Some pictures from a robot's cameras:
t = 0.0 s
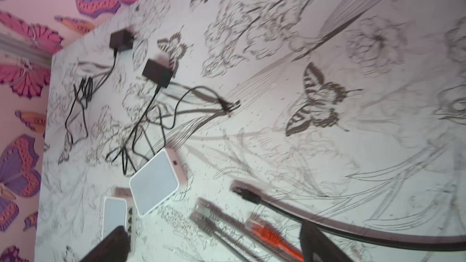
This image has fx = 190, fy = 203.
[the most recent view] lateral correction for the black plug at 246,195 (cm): right 4.5
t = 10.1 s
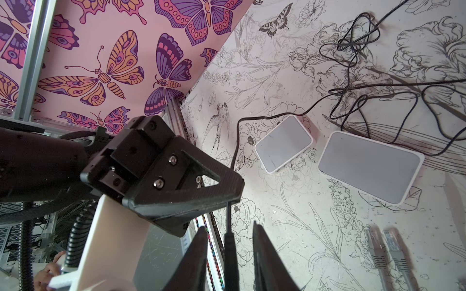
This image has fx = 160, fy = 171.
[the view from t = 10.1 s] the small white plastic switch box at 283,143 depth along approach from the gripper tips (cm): 21.8
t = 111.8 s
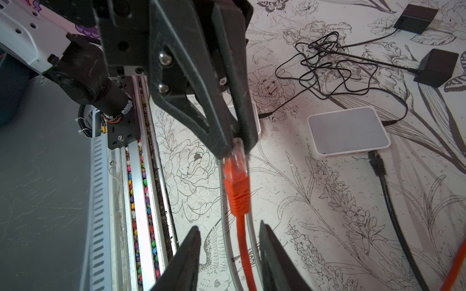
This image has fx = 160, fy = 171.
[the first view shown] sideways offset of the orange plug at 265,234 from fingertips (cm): right 6.6
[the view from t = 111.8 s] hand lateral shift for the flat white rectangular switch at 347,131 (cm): right 18.9
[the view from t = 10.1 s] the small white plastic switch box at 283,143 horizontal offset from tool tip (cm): right 10.9
